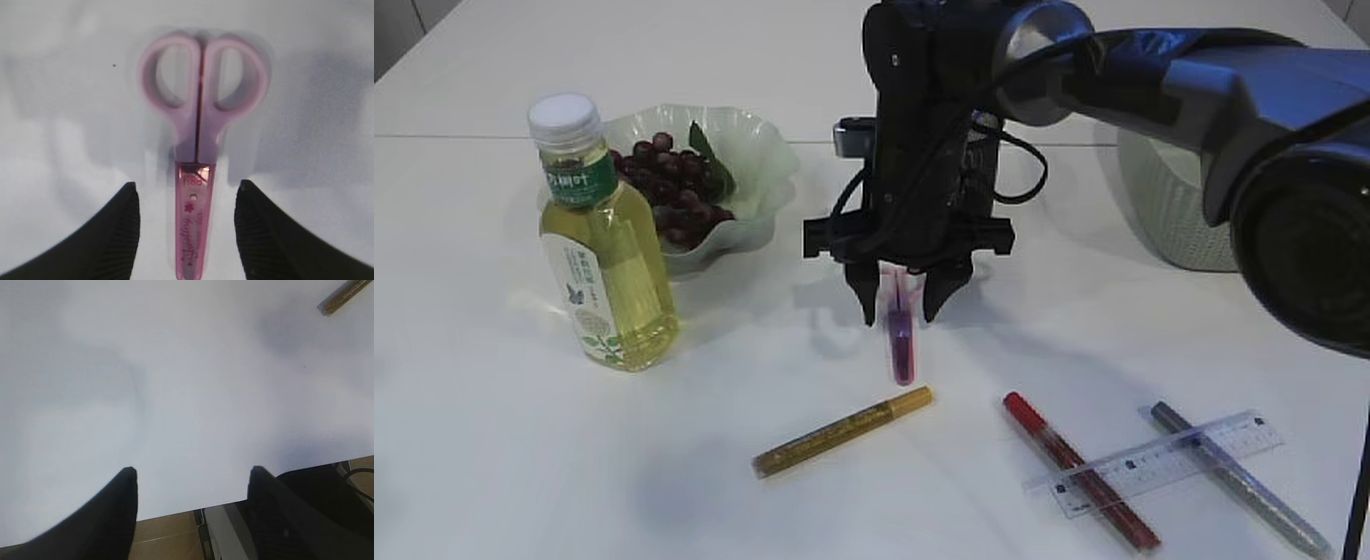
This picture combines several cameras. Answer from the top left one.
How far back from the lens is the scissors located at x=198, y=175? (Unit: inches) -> about 5.2 in
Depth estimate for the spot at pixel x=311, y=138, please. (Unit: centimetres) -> about 12.8 cm
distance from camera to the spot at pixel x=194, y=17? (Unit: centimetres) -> about 11.6 cm
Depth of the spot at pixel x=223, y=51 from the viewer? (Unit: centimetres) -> about 11.9 cm
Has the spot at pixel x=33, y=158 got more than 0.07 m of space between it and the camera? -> yes
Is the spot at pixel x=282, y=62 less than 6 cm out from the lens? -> no
